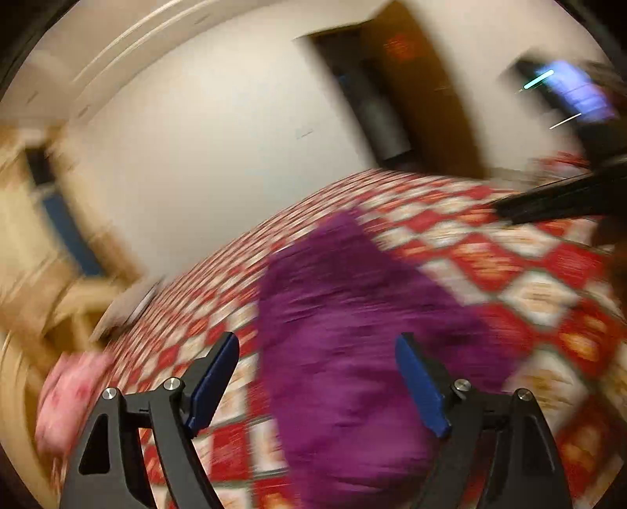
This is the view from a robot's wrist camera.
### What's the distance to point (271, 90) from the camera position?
1772 millimeters.

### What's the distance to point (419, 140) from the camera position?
2392 millimeters.

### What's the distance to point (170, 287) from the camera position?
1300 millimeters.

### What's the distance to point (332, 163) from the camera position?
2175 millimeters.

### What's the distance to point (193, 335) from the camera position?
603 millimeters.

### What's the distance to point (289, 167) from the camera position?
2103 millimeters.

